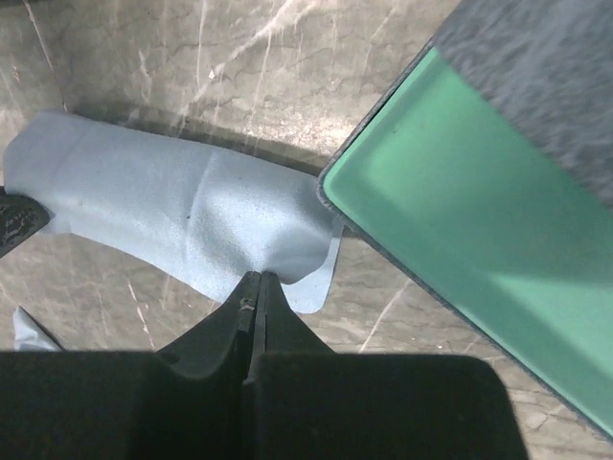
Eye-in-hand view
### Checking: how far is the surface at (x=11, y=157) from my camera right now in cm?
About 15.7 cm

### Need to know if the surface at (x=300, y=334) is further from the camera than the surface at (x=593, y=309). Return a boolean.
False

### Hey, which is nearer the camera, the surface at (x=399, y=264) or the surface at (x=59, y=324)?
The surface at (x=399, y=264)

